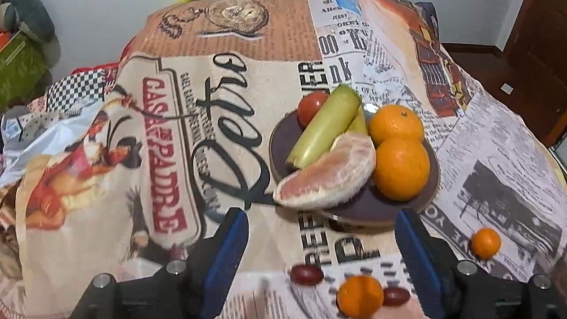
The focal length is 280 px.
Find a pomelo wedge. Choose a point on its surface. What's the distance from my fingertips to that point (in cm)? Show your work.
Where the fingertips would meet: at (322, 213), depth ≈ 13.1 cm
Pomelo wedge: at (331, 181), depth ≈ 23.3 cm
Forward = object depth − fingertip depth = 23.3 − 13.1 = 10.2 cm
Right of the fingertips ≈ 0.7 cm
Down from the fingertips ≈ -0.1 cm
Total distance = √(forward² + right² + down²) = √(10.2² + 0.7² + (-0.1)²) = 10.2 cm
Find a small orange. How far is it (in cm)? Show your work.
Location: (401, 174)
Opposite edges: (397, 200), (406, 139)
Size in pixels = √((406 − 397)² + (200 − 139)²) = 62 px
Real size ≈ 6.0 cm
Distance = focal length × real size ÷ size in pixels = 280 × 6.0 ÷ 62 = 27.1 cm
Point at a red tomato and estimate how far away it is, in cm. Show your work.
Location: (311, 103)
Opposite edges: (298, 120), (320, 91)
Size in pixels = √((320 − 298)² + (120 − 91)²) = 36 px
Real size ≈ 4.2 cm
Distance = focal length × real size ÷ size in pixels = 280 × 4.2 ÷ 36 = 32.7 cm
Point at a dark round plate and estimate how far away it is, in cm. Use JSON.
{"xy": [368, 209], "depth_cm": 26.3}
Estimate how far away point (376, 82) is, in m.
0.433
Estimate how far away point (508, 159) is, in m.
0.340
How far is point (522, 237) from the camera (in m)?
0.257
